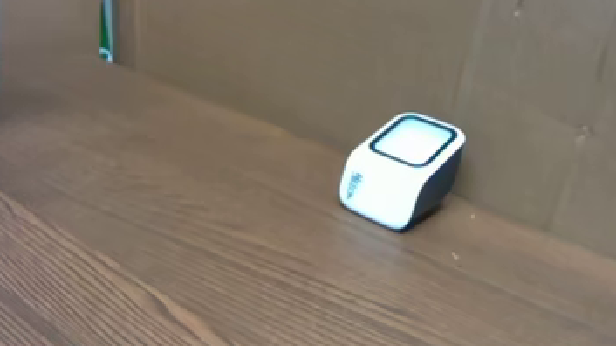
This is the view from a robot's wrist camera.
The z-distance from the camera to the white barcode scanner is 0.568 m.
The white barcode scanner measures 0.110 m across.
